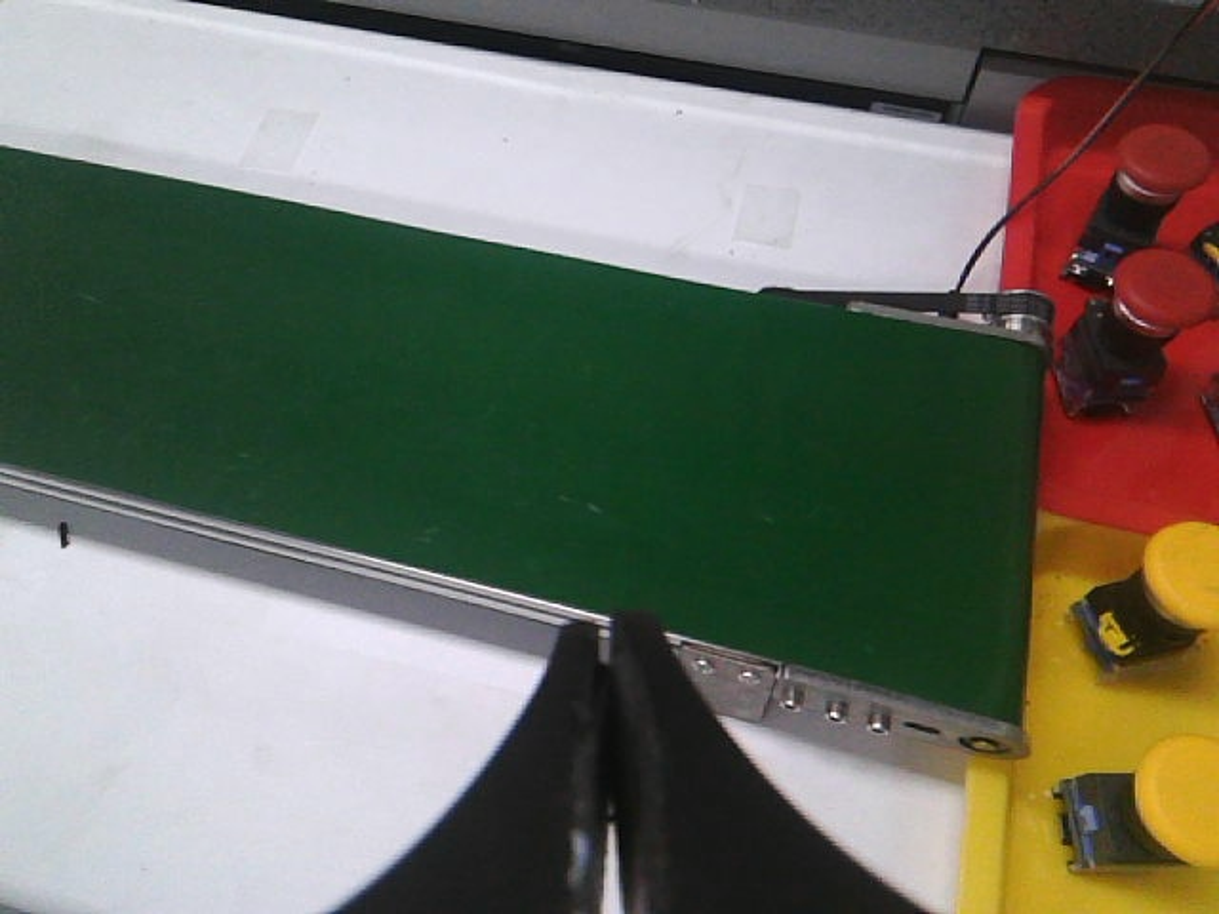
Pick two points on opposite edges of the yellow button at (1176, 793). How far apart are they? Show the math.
Actual size ≈ 3.3 cm
Edges: (1176, 737), (1176, 855)
Apparent size = 855 - 737 = 118 px
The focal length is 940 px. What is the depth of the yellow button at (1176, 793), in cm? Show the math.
Depth = focal length × actual size / apparent size = 940 × 3.3 / 118 = 26.3 cm
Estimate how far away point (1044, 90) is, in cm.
48.5
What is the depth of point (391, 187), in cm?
51.8
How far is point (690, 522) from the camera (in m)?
0.336
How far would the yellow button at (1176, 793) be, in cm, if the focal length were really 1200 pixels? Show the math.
Depth = focal length × actual size / apparent size = 1200 × 3.3 / 118 = 33.6 cm
